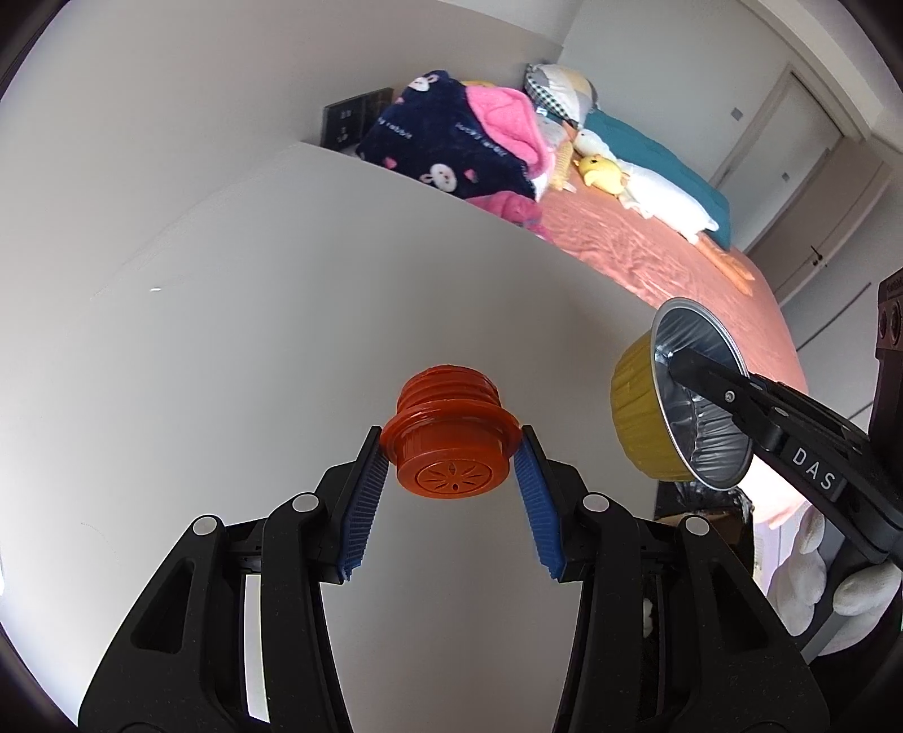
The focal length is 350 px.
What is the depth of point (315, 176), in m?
0.318
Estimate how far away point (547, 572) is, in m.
0.182
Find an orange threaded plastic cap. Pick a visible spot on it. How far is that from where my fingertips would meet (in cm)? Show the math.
Where the fingertips would meet: at (452, 449), depth ≈ 13.1 cm
Orange threaded plastic cap: at (452, 438), depth ≈ 9.6 cm
Forward = object depth − fingertip depth = 9.6 − 13.1 = -3.5 cm
Right of the fingertips ≈ 0.0 cm
Down from the fingertips ≈ -1.2 cm
Total distance = √(forward² + right² + down²) = √((-3.5)² + 0.0² + (-1.2)²) = 3.7 cm
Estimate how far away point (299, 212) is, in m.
0.282
